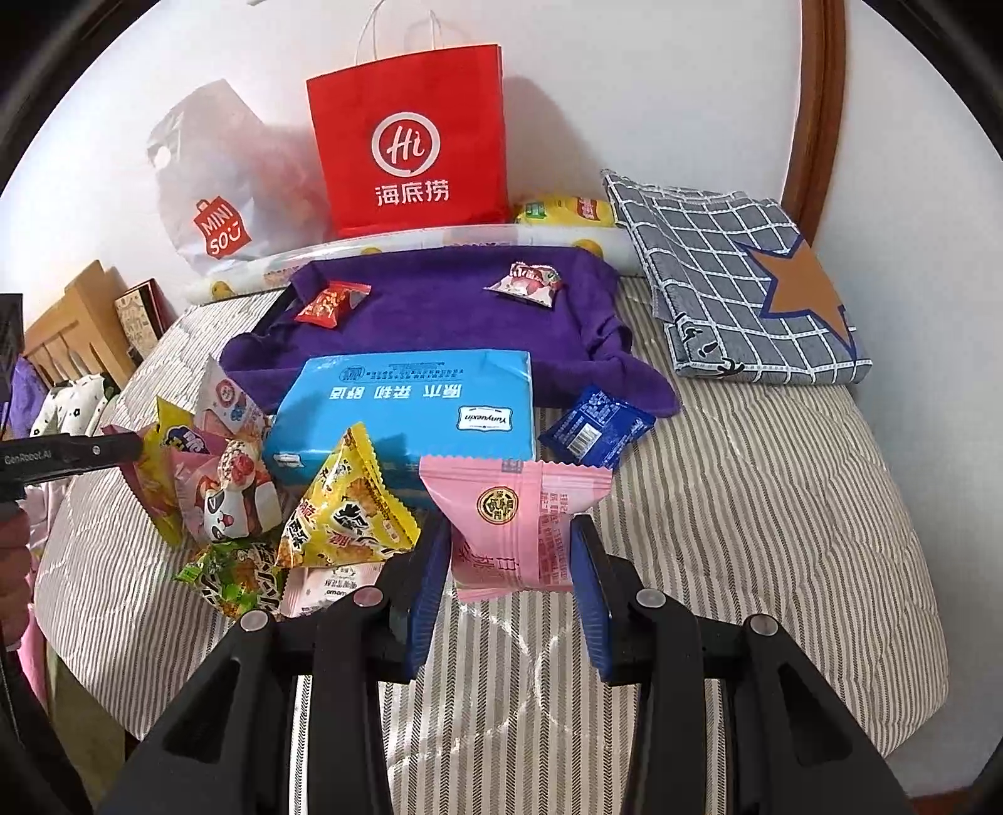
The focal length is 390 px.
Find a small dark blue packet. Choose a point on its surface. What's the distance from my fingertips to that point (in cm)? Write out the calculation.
Where the fingertips would meet: at (511, 532), depth ≈ 12.9 cm
Small dark blue packet: at (596, 433), depth ≈ 24.2 cm
Ahead = object depth − fingertip depth = 24.2 − 12.9 = 11.3 cm
Right of the fingertips ≈ 5.5 cm
Down from the fingertips ≈ -3.2 cm
Distance = √(ahead² + right² + down²) = √(11.3² + 5.5² + (-3.2)²) = 13.0 cm
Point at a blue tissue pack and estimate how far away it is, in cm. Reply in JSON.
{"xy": [408, 408], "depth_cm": 20.0}
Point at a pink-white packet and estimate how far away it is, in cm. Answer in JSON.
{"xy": [527, 284], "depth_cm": 35.9}
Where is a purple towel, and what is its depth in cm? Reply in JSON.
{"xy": [439, 314], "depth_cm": 35.6}
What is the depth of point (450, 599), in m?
0.19
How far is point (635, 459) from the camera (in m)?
0.25
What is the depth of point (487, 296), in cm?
37.0
